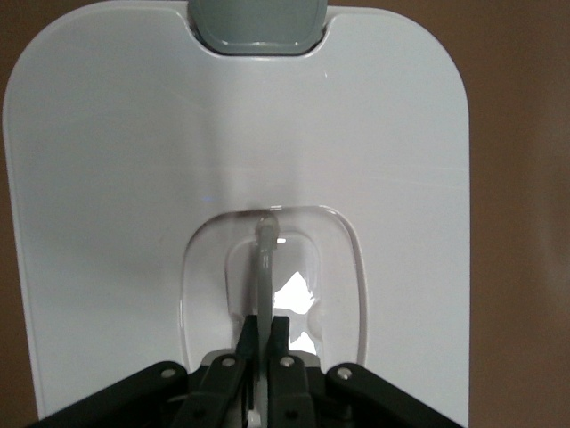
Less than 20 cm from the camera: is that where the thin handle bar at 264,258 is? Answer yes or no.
Yes.
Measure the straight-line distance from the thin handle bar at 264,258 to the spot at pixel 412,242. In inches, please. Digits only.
3.5
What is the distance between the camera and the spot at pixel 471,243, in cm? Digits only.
38.5
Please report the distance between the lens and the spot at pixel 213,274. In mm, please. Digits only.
180
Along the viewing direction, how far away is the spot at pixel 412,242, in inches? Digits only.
7.8
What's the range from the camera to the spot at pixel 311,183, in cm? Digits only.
18.1
